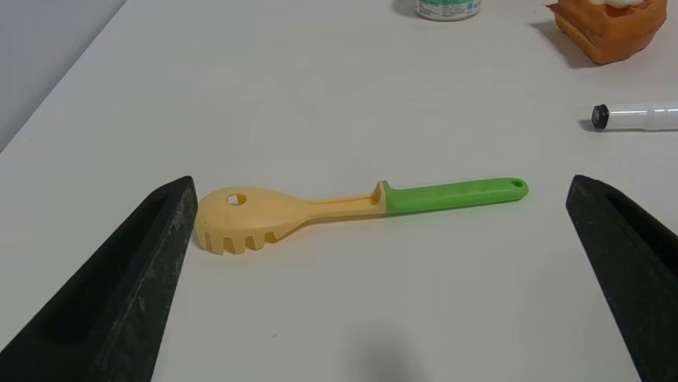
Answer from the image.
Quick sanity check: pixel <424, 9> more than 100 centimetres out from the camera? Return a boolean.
false
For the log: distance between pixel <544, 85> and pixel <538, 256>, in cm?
17.0
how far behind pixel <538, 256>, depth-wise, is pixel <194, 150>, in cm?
9.8
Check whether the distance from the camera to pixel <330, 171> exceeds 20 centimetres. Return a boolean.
true
